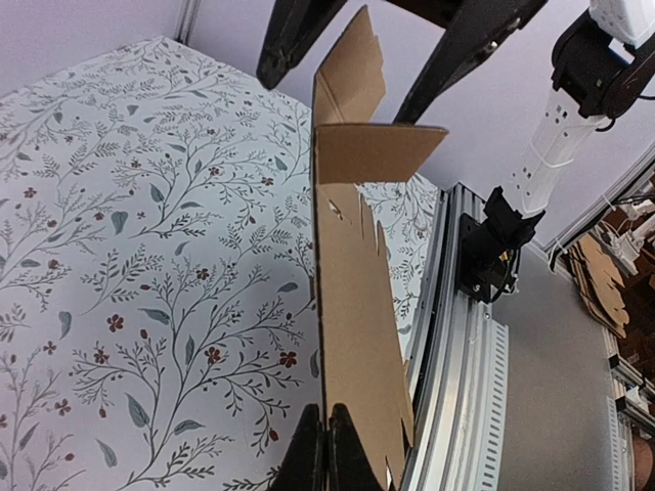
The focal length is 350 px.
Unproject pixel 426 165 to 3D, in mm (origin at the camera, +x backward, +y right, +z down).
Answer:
(-728, 222, -163)

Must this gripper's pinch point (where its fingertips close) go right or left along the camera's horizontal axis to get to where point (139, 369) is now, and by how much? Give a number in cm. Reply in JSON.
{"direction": "left", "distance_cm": 16.0}

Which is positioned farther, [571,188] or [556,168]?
[571,188]

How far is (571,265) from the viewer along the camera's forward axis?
733 mm

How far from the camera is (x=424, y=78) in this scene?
9.3cm

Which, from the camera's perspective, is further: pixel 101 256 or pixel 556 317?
pixel 556 317

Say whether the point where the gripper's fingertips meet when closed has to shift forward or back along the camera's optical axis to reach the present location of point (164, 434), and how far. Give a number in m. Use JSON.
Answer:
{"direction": "forward", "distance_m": 0.142}

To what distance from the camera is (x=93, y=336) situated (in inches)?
10.11

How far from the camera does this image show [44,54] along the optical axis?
0.395 m

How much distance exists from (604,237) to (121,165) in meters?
1.385

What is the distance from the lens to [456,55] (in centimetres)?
8.8

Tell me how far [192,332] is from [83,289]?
11.7 cm

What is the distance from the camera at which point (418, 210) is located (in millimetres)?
588

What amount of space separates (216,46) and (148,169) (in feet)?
1.568

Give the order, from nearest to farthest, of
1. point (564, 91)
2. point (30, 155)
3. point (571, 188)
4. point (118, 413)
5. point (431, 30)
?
point (118, 413) < point (564, 91) < point (30, 155) < point (431, 30) < point (571, 188)

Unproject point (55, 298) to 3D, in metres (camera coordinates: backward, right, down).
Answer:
(-0.257, -0.252, 0.055)

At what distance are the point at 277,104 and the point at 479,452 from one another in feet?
2.115

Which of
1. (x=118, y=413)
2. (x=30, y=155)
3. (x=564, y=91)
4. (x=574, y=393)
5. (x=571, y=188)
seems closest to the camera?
(x=118, y=413)

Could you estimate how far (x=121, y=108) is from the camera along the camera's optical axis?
1.472 ft

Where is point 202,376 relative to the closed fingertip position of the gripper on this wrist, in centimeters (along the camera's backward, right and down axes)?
(-18.9, -10.9, 6.9)

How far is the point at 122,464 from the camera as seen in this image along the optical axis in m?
0.203

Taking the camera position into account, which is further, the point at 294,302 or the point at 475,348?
the point at 475,348

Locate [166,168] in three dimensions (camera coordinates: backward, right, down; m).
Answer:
(-0.414, -0.204, -0.092)

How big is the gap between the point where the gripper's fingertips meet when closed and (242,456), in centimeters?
21.5

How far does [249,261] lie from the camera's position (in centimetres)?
38.1

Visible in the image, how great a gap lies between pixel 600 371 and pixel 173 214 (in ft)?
2.701

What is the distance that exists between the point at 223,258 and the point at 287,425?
31.0cm
